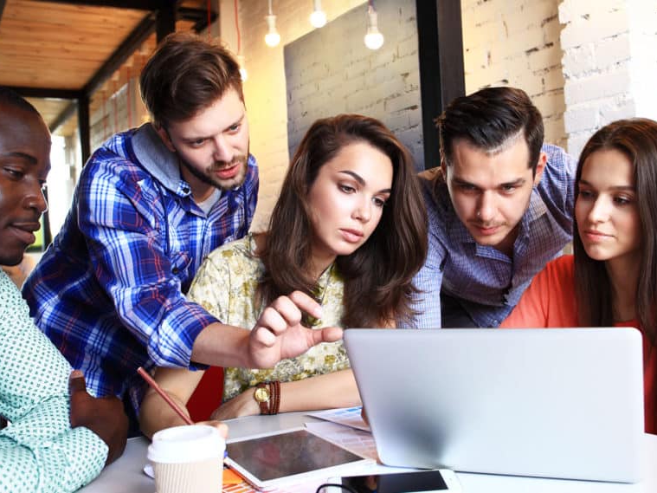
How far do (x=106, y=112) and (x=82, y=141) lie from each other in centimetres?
52

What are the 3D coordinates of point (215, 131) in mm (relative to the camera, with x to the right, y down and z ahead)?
(-270, -274, 1639)

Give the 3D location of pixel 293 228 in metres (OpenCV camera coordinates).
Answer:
(-0.09, -0.05, 1.78)

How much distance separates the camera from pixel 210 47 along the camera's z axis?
1.76 meters

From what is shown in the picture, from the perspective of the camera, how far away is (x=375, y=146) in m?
1.77

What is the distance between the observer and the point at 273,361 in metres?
1.23

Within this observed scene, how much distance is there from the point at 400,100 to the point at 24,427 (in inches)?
110

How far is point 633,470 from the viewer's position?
93cm

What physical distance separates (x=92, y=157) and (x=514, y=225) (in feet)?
3.69

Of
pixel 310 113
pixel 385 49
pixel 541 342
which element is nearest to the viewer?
pixel 541 342

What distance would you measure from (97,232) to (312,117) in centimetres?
287

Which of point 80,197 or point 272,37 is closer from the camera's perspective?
point 80,197

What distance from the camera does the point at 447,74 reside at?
2581 millimetres

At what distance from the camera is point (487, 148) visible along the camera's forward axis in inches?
69.3

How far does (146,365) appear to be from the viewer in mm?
1848

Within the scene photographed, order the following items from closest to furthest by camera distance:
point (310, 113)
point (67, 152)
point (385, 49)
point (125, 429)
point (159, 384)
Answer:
point (125, 429) → point (159, 384) → point (385, 49) → point (310, 113) → point (67, 152)

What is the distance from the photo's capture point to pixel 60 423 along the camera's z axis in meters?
1.16

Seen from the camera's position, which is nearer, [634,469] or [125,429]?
[634,469]

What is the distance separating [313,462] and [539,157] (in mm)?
1214

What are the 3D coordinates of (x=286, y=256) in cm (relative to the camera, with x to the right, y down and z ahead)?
(-11, 2, 175)

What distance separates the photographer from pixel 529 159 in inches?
72.1

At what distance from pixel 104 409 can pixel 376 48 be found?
113 inches

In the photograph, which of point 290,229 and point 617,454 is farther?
point 290,229
